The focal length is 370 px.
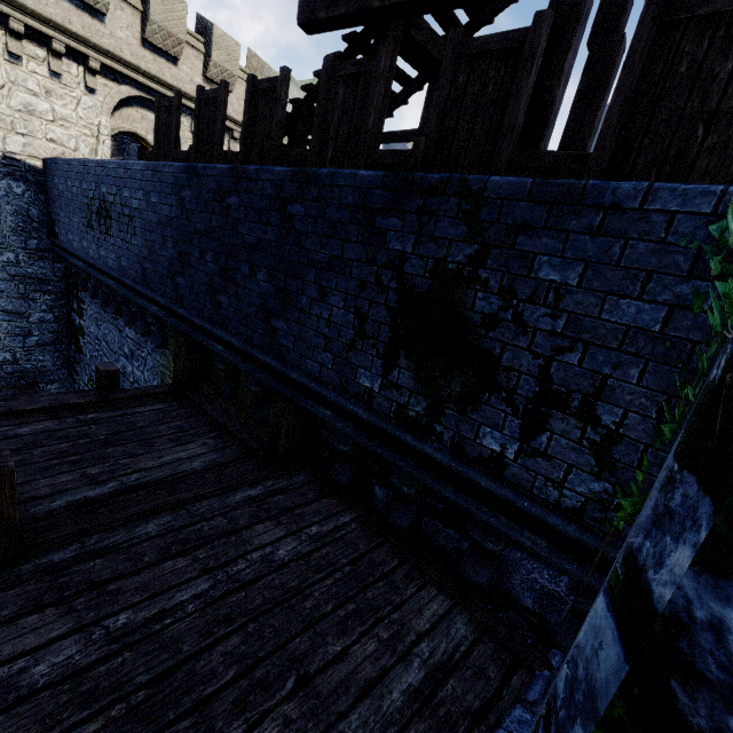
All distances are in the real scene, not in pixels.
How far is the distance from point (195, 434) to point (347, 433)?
275 centimetres

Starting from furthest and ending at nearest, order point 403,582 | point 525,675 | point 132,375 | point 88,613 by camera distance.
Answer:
point 132,375
point 403,582
point 525,675
point 88,613

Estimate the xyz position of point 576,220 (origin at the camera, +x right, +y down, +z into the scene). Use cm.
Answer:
(154, -107, 269)

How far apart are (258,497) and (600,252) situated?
4339 millimetres

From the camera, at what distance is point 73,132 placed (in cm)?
1276

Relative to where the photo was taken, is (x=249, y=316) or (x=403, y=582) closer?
(x=403, y=582)

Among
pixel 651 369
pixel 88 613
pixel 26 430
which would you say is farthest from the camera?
pixel 26 430

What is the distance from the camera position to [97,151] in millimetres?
13391

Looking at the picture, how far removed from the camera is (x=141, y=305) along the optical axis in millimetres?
8172

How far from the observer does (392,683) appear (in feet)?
9.42

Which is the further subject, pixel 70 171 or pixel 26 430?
pixel 70 171

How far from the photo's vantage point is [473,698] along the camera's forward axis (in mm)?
2896

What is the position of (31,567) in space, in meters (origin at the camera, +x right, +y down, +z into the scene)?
(-2.86, 1.71, 3.13)

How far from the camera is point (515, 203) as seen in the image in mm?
2949

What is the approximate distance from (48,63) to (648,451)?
1827 centimetres

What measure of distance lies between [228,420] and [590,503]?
207 inches

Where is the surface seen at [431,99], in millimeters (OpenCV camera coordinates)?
(1147, -4740, 6496)

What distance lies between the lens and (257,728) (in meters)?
2.43

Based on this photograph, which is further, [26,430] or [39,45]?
[39,45]

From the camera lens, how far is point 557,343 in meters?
2.85

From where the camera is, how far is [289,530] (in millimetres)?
4148

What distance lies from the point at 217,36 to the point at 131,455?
17.7 m

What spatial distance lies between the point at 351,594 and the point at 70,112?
17261mm
